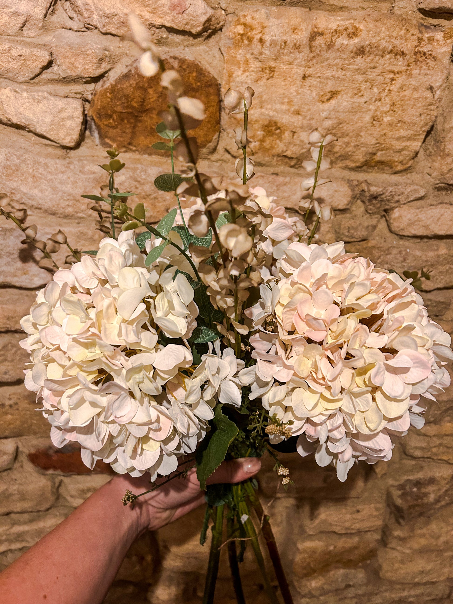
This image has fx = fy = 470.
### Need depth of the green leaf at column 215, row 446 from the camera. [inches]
Roughly 19.0 inches.

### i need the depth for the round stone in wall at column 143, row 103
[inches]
26.2 inches or so.

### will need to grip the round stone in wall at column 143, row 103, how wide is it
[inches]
Best guess: 7.3 inches.

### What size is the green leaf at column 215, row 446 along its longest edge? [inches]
close to 3.4 inches

